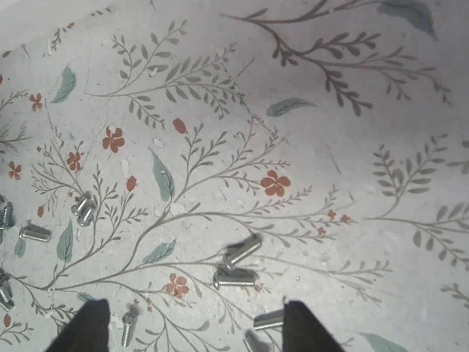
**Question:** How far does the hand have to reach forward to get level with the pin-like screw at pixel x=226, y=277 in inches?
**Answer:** 2.7 inches

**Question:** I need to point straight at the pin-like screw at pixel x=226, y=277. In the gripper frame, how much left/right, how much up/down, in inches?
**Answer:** Right by 0.7 inches, down by 2.3 inches

